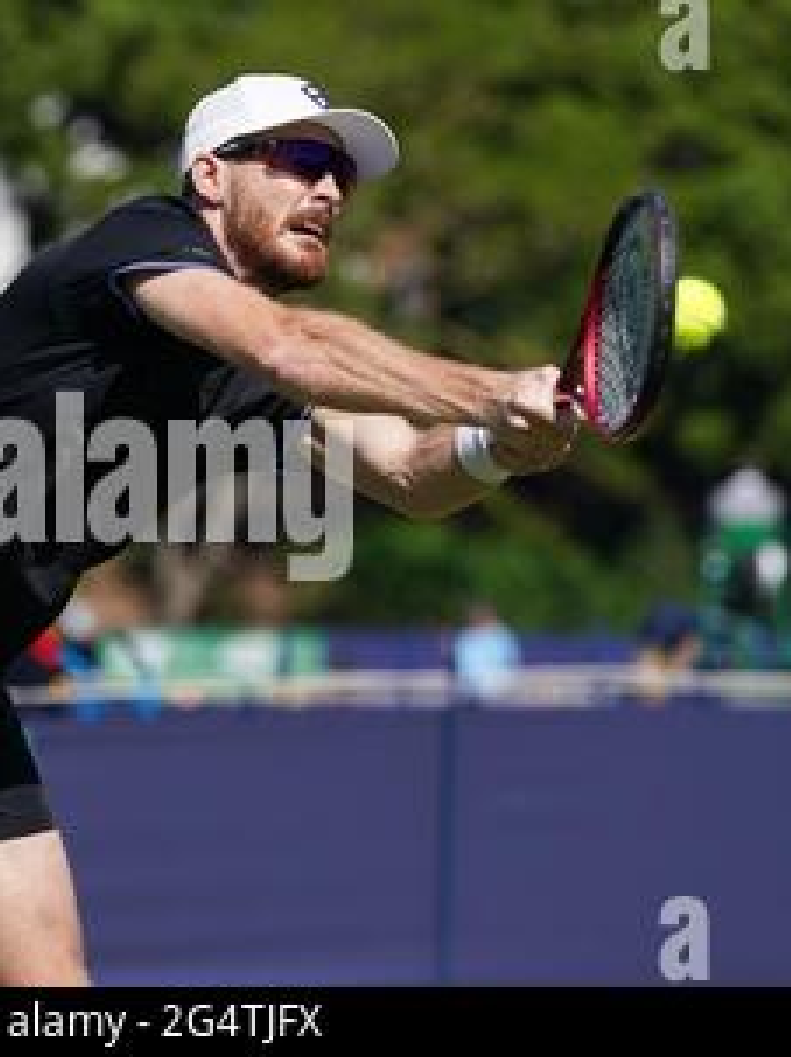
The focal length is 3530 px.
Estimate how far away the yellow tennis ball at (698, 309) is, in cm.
583.2
